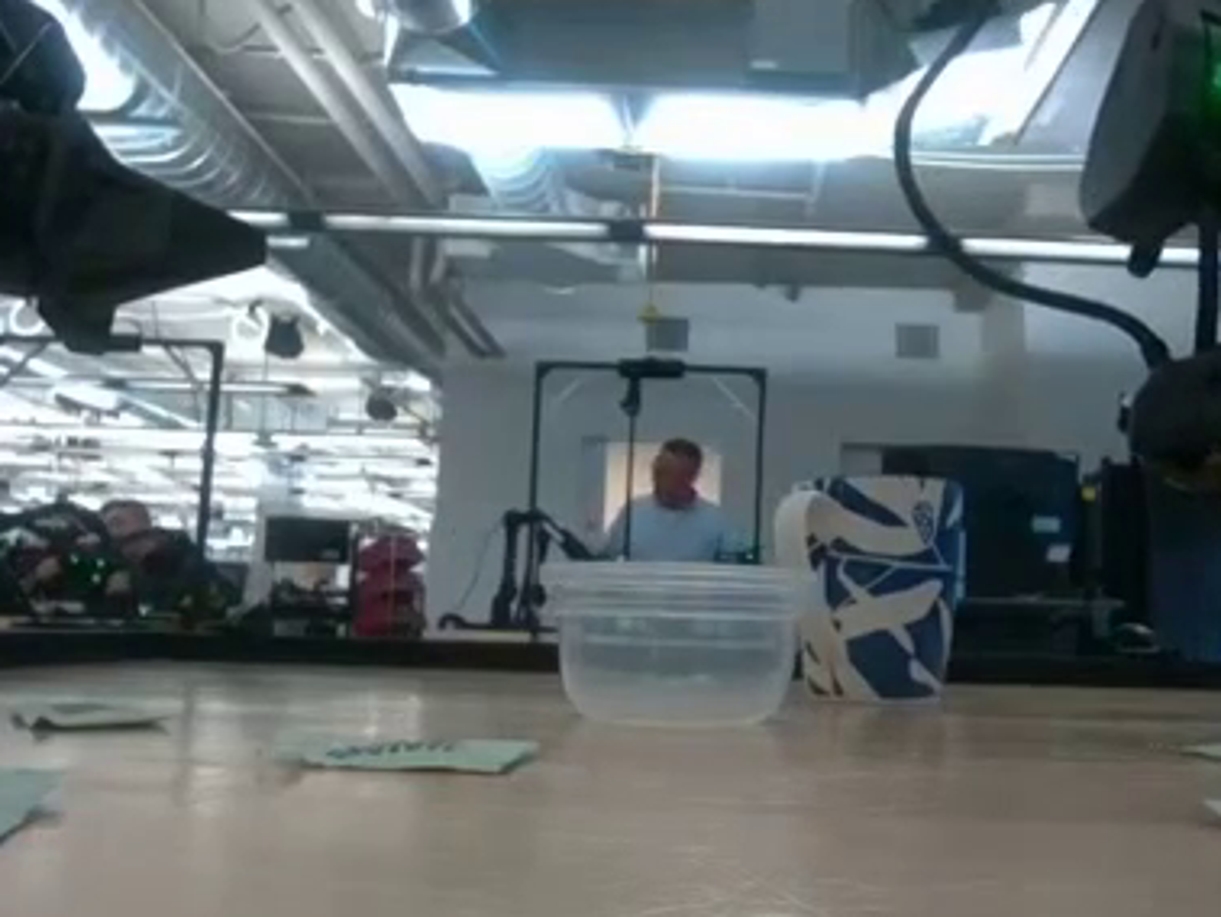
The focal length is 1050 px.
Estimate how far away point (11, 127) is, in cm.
38.4
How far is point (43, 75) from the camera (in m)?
0.429
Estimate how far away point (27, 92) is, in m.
0.424
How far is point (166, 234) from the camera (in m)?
0.414
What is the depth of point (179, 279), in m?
0.436
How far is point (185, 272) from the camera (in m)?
0.432
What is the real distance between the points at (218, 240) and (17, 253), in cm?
8.3
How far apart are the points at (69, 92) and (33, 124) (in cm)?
7.8
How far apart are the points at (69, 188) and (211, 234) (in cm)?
4.9
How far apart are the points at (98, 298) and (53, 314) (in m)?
0.057
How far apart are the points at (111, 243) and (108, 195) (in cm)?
2.4
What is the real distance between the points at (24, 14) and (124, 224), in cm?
8.9
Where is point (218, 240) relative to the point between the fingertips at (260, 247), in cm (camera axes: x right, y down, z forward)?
-1.0, 0.1, -1.5
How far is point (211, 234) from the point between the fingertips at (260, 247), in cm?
2.0
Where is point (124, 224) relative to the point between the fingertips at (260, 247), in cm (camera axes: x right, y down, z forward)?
-3.9, -0.1, -3.0
